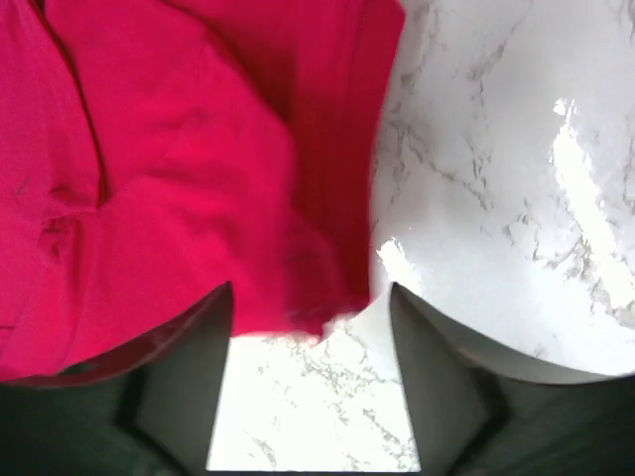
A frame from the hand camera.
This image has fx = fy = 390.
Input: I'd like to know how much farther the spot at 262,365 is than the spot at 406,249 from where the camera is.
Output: Something like 7.7 centimetres.
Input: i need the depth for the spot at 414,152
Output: I'd say 17.2 centimetres.
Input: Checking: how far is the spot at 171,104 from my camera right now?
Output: That's 21.4 centimetres.
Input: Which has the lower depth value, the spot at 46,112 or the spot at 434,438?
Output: The nearer one is the spot at 434,438.
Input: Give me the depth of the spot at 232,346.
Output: 27.4 centimetres.
